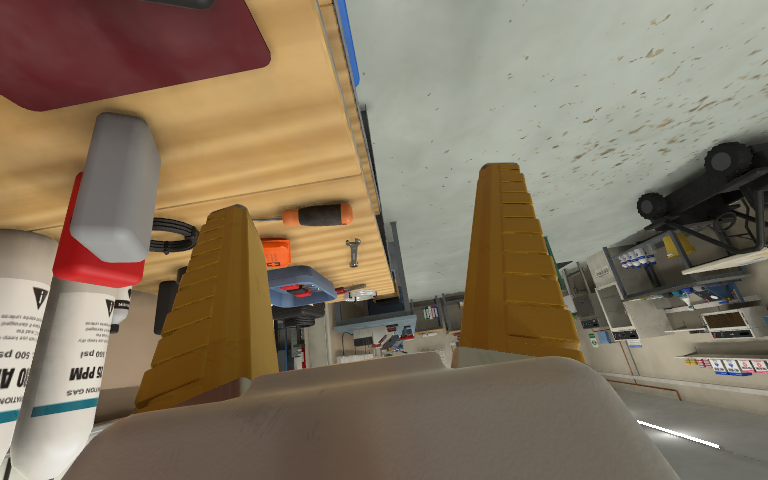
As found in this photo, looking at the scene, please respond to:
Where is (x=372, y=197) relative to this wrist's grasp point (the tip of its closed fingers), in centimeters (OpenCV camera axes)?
(-3.4, -14.3, 98.7)

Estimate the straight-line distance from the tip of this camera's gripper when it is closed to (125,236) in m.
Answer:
0.19

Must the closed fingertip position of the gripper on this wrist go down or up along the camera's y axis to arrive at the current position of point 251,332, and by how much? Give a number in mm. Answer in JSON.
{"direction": "down", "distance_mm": 43}

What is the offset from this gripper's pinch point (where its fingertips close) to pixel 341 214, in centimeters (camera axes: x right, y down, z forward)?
(-5.1, -1.9, 27.1)

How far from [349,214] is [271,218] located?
0.12 meters

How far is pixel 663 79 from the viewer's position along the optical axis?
5.266 feet

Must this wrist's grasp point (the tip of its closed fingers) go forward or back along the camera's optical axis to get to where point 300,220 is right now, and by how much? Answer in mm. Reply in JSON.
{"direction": "forward", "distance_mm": 272}

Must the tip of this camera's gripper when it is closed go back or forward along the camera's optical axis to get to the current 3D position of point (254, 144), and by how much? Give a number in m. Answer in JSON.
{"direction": "forward", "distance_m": 0.146}

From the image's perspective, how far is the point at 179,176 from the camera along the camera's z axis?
344 millimetres

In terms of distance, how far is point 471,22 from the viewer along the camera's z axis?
46.14 inches

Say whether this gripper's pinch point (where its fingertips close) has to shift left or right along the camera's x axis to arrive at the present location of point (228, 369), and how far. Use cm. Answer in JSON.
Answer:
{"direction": "left", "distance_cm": 2.5}

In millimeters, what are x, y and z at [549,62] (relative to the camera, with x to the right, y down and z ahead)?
(762, -817, 1399)

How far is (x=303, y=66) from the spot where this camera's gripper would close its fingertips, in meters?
0.15

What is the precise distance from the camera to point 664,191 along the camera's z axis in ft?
10.15

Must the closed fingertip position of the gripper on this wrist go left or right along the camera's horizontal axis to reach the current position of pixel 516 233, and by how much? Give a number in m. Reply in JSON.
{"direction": "right", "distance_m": 0.052}

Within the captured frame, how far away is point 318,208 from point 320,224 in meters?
0.02

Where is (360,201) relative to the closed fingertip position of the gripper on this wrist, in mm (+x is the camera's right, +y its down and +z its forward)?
(-25, -40, 292)

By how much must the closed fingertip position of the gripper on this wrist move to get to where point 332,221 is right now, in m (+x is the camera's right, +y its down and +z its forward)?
(-0.065, -0.009, 0.273)

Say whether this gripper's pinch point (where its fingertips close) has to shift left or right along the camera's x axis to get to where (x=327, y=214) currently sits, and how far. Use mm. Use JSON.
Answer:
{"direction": "left", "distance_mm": 71}

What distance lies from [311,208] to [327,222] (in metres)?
0.03
